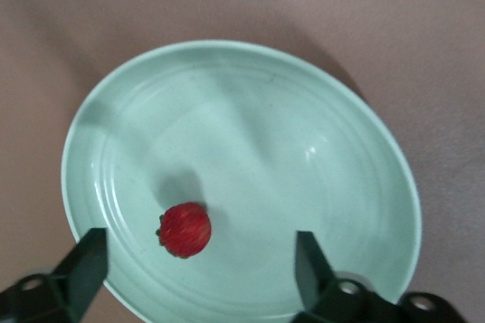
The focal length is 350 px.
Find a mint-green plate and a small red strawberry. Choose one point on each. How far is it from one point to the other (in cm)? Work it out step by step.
Mint-green plate: pixel (237, 128), depth ≈ 19.8 cm
Small red strawberry: pixel (183, 233), depth ≈ 20.0 cm
Offset in the image plane ≈ 6.8 cm
Depth offset = 20.0 - 19.8 = 0.2 cm
Straight-line distance = √(offset in the image plane² + depth offset²) = √(6.8² + 0.2²) = 6.8 cm
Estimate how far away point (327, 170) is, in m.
0.192
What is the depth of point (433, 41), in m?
0.163
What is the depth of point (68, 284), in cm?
11.5
